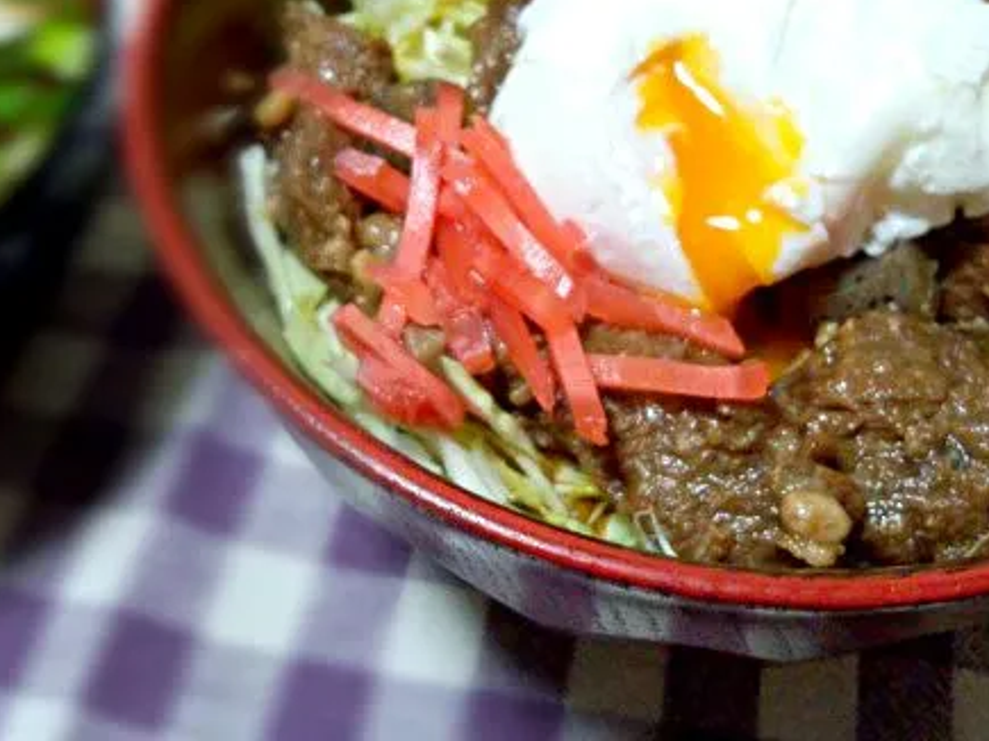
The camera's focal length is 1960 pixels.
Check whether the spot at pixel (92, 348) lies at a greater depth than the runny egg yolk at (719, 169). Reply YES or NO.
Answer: YES.
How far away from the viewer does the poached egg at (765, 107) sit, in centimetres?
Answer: 24.8 centimetres.
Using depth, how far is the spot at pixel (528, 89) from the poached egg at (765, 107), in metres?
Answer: 0.031 metres.
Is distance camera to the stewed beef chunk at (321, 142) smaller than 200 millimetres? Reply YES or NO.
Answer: NO.
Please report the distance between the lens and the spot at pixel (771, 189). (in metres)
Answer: 0.243 metres.
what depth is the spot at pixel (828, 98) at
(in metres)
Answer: 0.245 metres.
